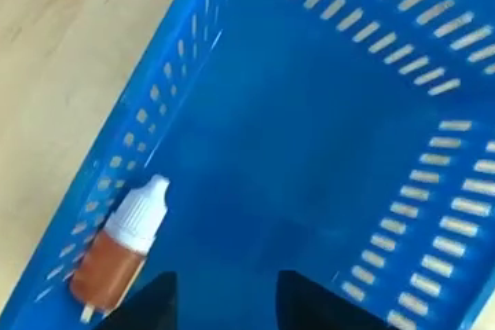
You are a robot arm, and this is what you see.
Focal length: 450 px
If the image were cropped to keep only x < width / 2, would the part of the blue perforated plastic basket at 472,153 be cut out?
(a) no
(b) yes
(b)
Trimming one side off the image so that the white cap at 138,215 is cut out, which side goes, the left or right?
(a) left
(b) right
(a)
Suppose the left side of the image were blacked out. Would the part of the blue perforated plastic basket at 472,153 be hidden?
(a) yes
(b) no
(b)
